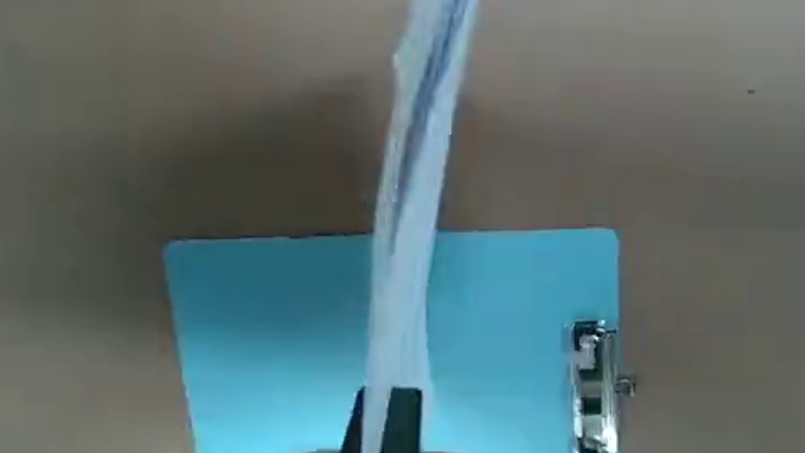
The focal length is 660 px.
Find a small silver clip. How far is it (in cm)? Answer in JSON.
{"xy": [598, 379], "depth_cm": 43.2}
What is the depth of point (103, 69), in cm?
43.1
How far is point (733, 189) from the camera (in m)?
0.395
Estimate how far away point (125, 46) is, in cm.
42.5
